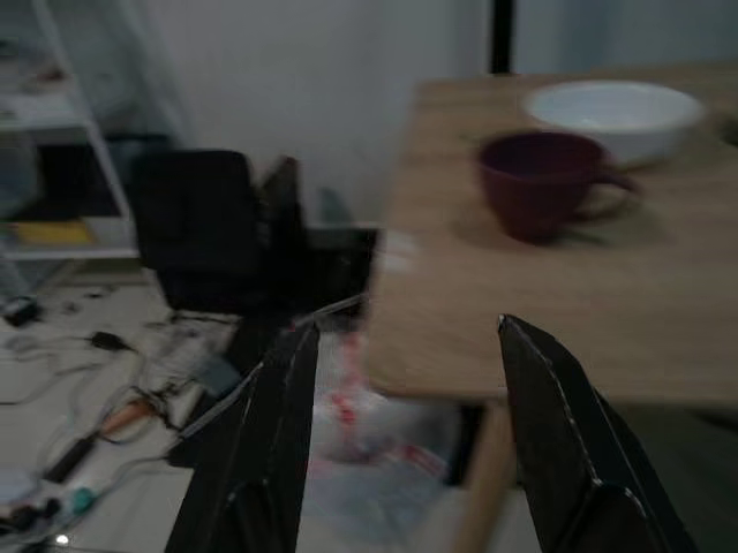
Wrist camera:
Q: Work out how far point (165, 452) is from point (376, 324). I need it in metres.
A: 0.947
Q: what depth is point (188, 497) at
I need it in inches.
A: 2.7
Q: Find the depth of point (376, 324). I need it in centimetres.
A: 30.9
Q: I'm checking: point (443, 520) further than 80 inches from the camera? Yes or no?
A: No.
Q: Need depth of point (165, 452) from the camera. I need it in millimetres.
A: 1049
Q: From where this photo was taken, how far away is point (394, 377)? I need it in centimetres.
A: 27.0
